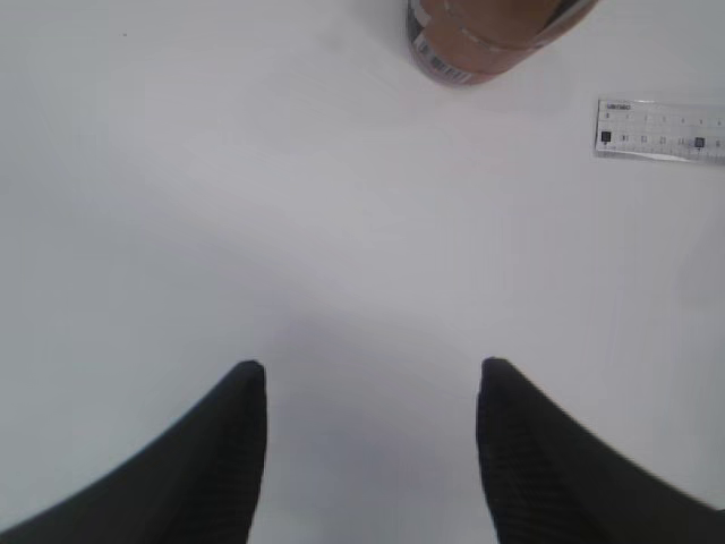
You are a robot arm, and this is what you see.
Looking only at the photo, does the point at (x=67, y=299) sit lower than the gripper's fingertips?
No
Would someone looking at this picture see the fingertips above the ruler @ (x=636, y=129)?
No
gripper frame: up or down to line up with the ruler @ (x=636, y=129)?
Up
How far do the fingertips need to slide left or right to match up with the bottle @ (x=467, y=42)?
3.6 cm to the right
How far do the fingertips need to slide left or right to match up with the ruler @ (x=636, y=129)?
13.2 cm to the right
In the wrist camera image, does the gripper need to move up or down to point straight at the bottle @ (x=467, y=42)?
Up
